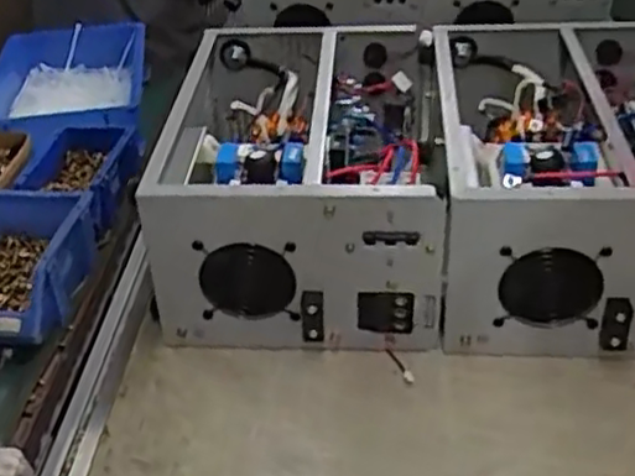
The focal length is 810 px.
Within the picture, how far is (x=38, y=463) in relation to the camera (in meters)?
0.709

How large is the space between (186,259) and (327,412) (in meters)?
0.185

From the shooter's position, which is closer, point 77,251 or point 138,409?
point 138,409

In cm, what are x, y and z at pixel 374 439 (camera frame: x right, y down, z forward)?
(4.8, 16.9, 69.4)

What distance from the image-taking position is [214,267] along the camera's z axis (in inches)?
29.05

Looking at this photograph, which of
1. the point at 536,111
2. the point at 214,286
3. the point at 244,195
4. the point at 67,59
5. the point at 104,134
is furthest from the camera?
the point at 67,59

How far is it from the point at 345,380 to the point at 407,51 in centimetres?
41.1

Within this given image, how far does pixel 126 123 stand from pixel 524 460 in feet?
1.954

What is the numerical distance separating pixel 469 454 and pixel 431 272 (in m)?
0.155

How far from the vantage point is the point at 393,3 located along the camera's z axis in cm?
114.2

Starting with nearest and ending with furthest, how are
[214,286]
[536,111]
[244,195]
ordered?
1. [244,195]
2. [214,286]
3. [536,111]

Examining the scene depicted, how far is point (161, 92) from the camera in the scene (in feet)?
4.211

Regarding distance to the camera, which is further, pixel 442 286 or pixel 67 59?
pixel 67 59

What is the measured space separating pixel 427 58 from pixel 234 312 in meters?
0.386

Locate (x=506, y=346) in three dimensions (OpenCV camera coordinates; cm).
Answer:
(17.5, 10.0, 75.8)

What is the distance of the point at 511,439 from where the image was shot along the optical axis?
0.687m

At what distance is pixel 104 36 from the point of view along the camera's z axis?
1.238 metres

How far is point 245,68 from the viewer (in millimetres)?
981

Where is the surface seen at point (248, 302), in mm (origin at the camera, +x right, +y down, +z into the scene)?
(-65, 60, 759)

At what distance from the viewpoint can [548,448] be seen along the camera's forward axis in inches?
26.62

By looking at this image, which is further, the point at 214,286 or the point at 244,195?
the point at 214,286

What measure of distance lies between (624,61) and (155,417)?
666mm

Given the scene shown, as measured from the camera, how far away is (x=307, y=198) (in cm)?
68.0
